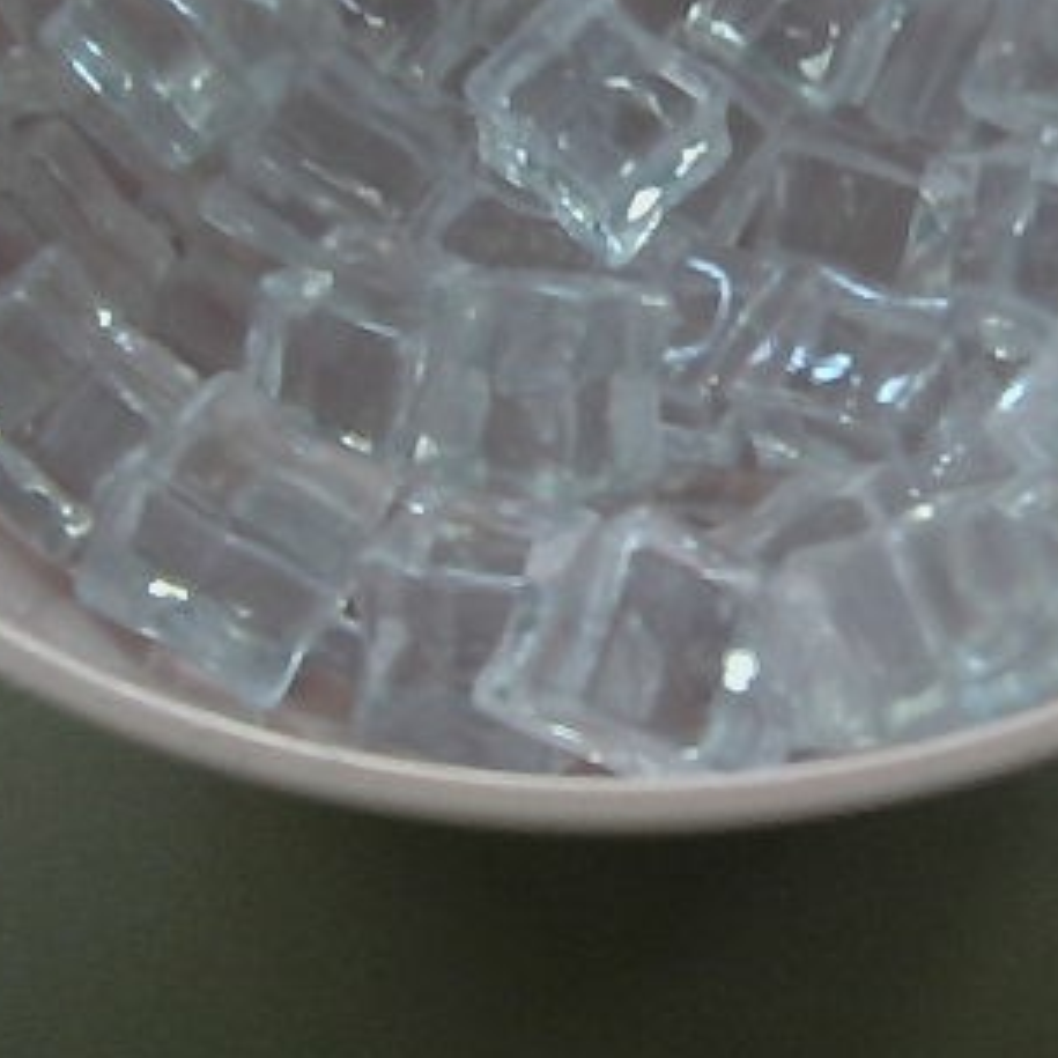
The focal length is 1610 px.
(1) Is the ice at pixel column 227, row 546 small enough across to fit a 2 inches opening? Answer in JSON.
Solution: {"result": true}
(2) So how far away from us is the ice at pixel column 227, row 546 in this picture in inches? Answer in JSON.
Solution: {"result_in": 6.6}
